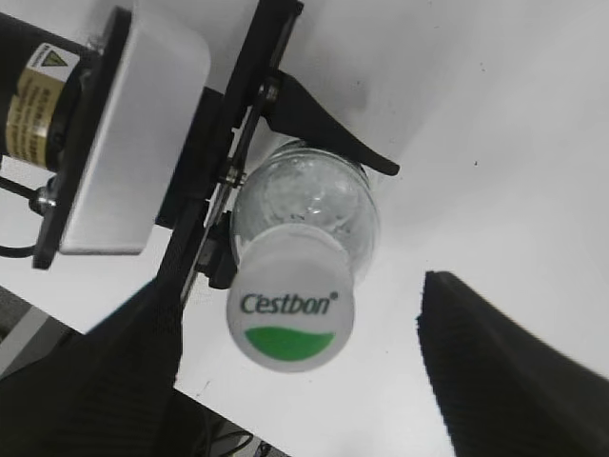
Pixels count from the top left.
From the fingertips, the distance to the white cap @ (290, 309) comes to 1.0 centimetres.
